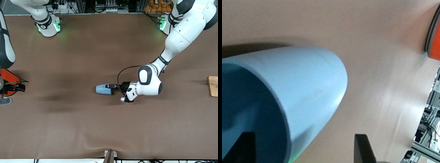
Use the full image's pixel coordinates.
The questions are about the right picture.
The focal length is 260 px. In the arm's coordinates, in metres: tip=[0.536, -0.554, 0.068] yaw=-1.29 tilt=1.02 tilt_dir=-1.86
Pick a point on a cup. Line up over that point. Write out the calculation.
Cup: at (299, 83)
Where the gripper would land: (244, 118)
Error right in the image: about 0.013 m
Error up in the image: about 0.043 m
Image right, in the arm's axes = (cos(yaw), sin(yaw)) = (cos(-1.29), sin(-1.29)) = (0.277, -0.961)
Image up, in the arm's axes = (-sin(yaw), cos(yaw)) = (0.961, 0.277)
Move = error right * image right + error up * image up = 0.013 * (0.277, -0.961) + 0.043 * (0.961, 0.277) = (0.045, -0.001) m
New position = tip + move = (0.536, -0.554) + (0.045, -0.001) = (0.581, -0.555) m
Distance to move = sqrt(0.045^2 + (-0.001)^2) = 0.045 m
Lined up to begin with (within 0.02 m)? 0.045 >= 0.02, so no
